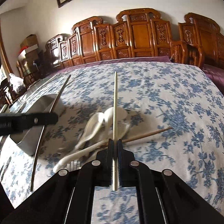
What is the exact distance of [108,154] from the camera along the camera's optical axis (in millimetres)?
91

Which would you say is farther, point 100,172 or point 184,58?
point 184,58

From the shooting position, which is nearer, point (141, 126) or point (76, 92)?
point (141, 126)

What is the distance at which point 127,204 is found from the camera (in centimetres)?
10.9

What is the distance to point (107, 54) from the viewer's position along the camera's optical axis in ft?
3.944

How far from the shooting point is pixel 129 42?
1.029m

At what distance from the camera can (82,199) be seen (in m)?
0.042

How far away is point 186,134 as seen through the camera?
0.171 metres

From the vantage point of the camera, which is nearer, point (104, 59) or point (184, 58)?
point (184, 58)

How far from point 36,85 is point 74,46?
892mm

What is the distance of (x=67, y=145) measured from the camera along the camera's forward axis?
8.47 inches

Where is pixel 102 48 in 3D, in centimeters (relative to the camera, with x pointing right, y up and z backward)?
(-13.1, 81.5, -117.6)

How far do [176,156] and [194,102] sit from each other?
0.600ft

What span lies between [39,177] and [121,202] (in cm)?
17.8

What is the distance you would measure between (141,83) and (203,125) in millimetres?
247

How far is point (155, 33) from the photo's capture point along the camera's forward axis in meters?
0.867

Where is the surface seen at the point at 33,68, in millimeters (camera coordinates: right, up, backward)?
(-1435, 810, -1436)
